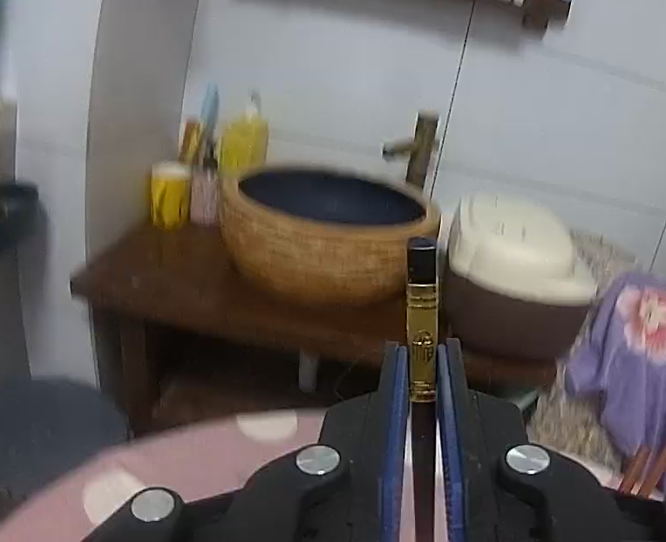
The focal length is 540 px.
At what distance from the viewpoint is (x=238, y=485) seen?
1.628ft

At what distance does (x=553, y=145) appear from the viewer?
109.6 cm

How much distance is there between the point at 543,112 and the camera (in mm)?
1068

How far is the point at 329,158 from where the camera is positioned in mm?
1162

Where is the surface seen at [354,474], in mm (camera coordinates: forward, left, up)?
(86, -3, -34)

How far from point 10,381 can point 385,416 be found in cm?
105.9

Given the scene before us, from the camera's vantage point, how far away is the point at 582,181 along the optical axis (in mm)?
1120

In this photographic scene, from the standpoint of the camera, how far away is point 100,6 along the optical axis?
27.47 inches

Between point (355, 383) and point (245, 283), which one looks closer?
point (245, 283)

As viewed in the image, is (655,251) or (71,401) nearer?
(71,401)

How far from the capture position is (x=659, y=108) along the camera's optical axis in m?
1.025

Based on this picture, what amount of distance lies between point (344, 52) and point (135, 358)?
73.7 centimetres

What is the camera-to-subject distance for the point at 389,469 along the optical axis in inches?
3.38

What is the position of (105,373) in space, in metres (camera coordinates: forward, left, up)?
(0.983, 0.455, -0.206)

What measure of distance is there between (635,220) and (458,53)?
592mm

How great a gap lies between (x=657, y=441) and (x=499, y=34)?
2.827 ft

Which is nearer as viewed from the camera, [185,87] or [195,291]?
[195,291]

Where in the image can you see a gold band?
(422, 323)
